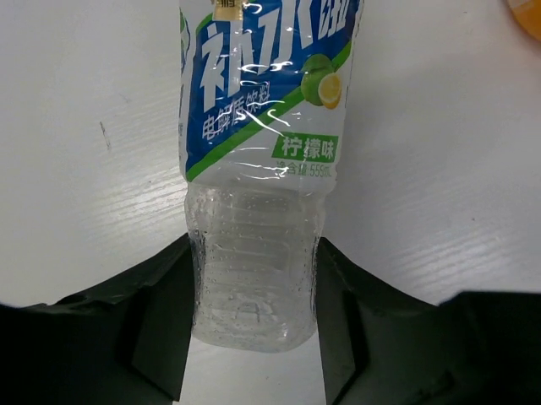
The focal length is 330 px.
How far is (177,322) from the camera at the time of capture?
0.109 metres

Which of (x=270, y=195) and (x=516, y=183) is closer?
(x=270, y=195)

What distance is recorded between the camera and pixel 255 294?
12.8 centimetres

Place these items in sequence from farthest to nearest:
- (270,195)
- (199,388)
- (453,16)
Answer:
(199,388) > (453,16) > (270,195)

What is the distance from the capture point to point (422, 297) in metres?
0.195

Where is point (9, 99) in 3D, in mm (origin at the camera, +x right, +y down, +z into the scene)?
(-147, -60, 186)

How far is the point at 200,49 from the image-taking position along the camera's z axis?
10.5 centimetres

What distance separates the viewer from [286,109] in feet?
0.341

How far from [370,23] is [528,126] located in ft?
0.341

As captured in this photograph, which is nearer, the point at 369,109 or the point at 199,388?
the point at 369,109

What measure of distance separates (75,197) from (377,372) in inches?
7.49

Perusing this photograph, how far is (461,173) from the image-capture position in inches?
7.28

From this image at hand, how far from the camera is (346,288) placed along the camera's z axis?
86 millimetres

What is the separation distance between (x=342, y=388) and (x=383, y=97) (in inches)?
5.87

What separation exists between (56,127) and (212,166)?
13.1cm

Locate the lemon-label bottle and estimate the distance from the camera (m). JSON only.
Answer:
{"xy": [254, 253], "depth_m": 0.124}

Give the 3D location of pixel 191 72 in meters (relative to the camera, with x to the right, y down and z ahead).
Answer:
(-0.026, -0.044, 0.109)

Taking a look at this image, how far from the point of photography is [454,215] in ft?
0.617
